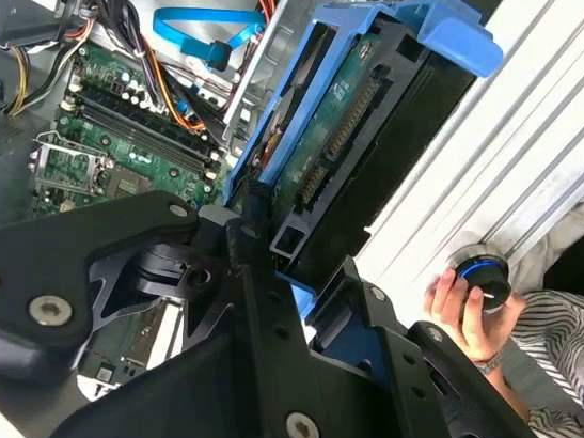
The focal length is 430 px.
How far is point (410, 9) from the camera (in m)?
0.104
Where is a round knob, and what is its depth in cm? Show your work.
Position in the image: (480, 264)
Edge pixels: (465, 247), (505, 299)
Size in the image = √((505 - 465)² + (299 - 247)²) = 66 px
Physical size ≈ 7.1 cm
Distance = focal length × physical size / size in the image = 430 × 7.1 / 66 = 46.3 cm
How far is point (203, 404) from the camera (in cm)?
6.8
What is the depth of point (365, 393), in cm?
8.5
